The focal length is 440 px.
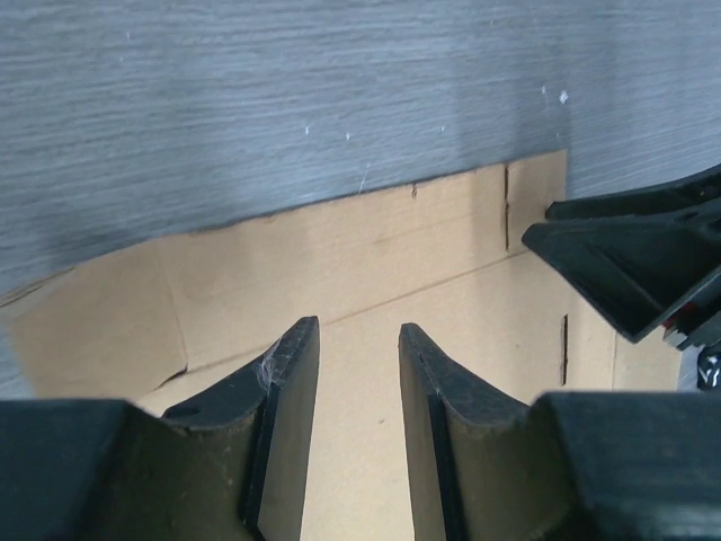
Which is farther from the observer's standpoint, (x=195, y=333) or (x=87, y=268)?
(x=195, y=333)

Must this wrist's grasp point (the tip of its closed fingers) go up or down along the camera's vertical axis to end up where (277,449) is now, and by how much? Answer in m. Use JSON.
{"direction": "down", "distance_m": 0.017}

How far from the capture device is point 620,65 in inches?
11.63

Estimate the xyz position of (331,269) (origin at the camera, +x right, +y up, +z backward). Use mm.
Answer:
(-14, 1, -216)

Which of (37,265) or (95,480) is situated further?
(37,265)

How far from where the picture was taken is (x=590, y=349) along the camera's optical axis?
353 millimetres

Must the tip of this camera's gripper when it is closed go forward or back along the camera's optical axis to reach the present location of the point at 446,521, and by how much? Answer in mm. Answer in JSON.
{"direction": "back", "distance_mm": 76}

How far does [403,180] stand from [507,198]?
7.8 centimetres

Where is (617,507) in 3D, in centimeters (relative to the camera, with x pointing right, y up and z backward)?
(1.8, -1.6, -3.1)

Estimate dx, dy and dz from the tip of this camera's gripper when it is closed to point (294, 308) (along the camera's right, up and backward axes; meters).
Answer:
(-0.029, 0.000, -0.061)

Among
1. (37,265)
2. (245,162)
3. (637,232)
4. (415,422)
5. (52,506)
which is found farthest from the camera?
(637,232)

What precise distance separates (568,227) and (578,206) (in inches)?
1.72

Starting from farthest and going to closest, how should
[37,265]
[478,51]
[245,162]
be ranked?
[478,51] → [245,162] → [37,265]

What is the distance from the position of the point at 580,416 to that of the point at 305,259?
179mm

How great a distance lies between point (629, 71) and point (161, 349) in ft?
1.115

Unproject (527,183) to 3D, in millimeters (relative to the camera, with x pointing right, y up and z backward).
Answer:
(103, 56, -274)

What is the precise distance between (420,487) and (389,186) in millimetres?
153

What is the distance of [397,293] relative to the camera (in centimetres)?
24.0

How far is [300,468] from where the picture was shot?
116 mm

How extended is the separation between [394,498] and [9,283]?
232 millimetres

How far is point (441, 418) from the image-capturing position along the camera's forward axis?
0.247 ft

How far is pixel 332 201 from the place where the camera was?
0.684 feet

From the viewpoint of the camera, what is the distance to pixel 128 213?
0.544 feet

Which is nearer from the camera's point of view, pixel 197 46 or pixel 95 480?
pixel 95 480

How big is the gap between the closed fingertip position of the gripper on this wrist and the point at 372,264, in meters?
0.081

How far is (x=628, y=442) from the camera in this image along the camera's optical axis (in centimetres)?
3.2

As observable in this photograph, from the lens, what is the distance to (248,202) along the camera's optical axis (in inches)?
7.41
